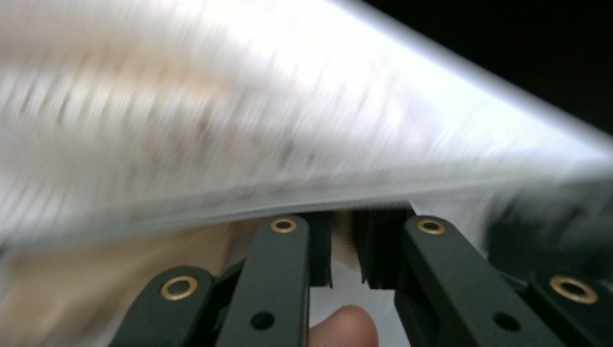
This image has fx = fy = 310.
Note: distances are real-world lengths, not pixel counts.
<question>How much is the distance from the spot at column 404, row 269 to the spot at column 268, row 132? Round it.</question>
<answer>0.06 m</answer>
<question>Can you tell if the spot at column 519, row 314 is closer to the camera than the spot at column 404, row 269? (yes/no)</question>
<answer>yes</answer>
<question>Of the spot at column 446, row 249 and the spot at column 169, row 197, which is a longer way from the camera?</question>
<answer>the spot at column 169, row 197</answer>
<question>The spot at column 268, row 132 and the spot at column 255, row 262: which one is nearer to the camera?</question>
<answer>the spot at column 255, row 262</answer>
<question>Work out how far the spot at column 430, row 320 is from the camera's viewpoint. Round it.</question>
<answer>0.07 m</answer>
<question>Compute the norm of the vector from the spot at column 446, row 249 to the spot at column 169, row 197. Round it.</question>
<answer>0.09 m</answer>
